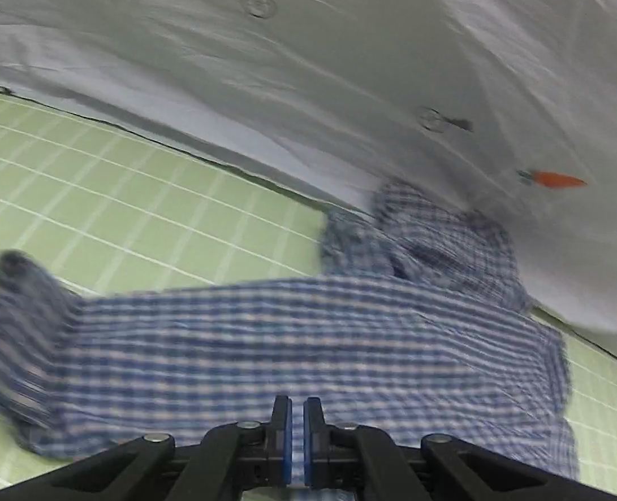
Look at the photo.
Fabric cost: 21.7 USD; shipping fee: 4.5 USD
Input: Who's farther from the camera here, pixel <84, 419> or pixel <576, 7>?
Output: pixel <576, 7>
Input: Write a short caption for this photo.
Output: A robot gripper poised over a checked shirt on a green grid-patterned surface.
Input: Estimate the camera's range to pixel <535, 244>.
Output: approx. 0.438 m
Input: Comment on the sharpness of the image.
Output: The image is somewhat soft, with blur noticeable on the fabric at the left.
Input: From where this photo was taken, how far away is pixel <227, 0>?
Output: approx. 0.327 m
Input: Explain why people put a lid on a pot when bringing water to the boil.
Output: A lid traps heat and steam, so the water boils faster and uses less energy.
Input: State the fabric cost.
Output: The fabric cost is 21.7 USD.
Input: Compare the blue-and-white checked cotton shirt located at <277, 343> with the pale green grid-lined bed sheet located at <102, 189>: which one is closer to the camera?
Output: the blue-and-white checked cotton shirt
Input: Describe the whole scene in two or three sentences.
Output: A blue and white checked garment, apparently a shirt, lies spread out on a pale green surface with a grid of white lines. Behind it hangs a whitish sheet or curtain with a few small printed motifs, one of them like a carrot. Two dark gripper fingers reach in from the bottom edge.
